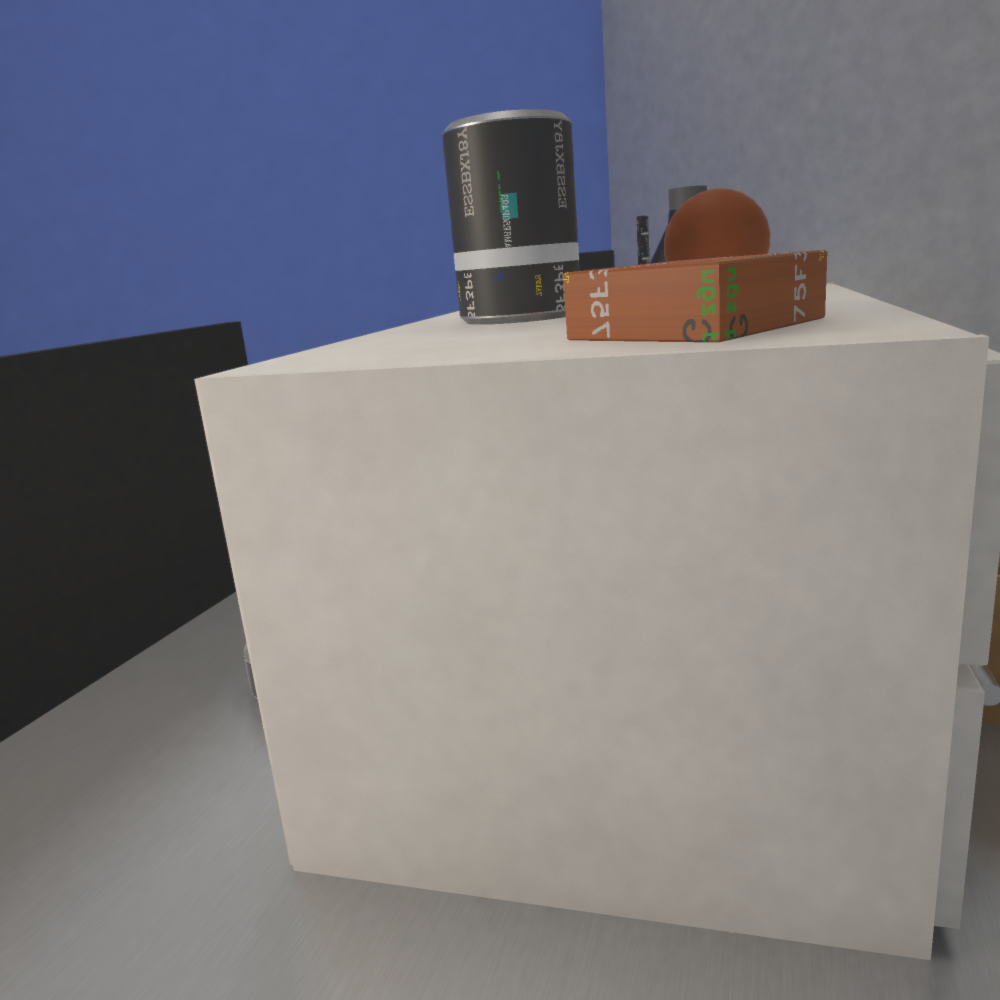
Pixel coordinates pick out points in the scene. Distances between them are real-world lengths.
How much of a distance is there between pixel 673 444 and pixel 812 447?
4.4 centimetres

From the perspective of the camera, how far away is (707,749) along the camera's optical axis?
0.295 metres

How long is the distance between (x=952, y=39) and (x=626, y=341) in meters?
3.269

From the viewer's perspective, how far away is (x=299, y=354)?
372mm

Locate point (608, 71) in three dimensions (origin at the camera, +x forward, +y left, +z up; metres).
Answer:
(4.200, -0.582, 2.298)

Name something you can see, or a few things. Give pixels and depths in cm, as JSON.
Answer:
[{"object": "box", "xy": [696, 298], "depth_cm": 27.7}, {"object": "ball", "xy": [717, 227], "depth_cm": 47.6}]

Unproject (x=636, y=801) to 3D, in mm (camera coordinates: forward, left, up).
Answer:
(310, -54, -119)

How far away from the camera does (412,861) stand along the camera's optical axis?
0.350 m

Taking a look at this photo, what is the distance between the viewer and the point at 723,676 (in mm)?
284

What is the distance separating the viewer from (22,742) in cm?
50.1

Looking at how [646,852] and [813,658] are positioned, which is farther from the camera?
[646,852]

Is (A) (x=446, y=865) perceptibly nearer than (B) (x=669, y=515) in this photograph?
No

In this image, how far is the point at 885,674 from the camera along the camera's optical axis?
0.269 metres

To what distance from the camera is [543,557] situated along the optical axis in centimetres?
28.9

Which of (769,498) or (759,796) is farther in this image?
(759,796)

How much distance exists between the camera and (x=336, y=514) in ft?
1.005

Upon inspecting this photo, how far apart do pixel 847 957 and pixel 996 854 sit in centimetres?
9.7

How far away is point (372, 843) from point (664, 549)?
0.642 feet
